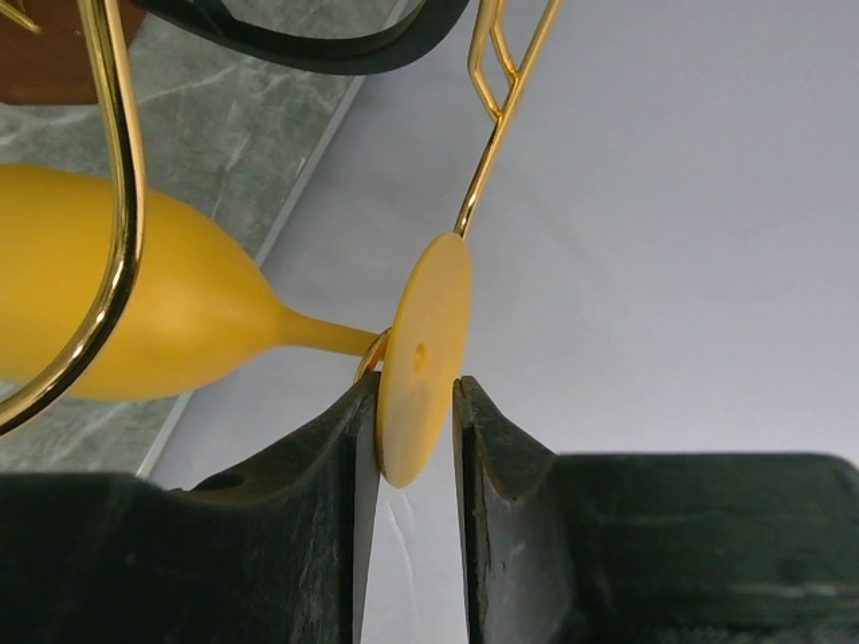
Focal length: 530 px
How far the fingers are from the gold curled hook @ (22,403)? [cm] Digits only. 9.3
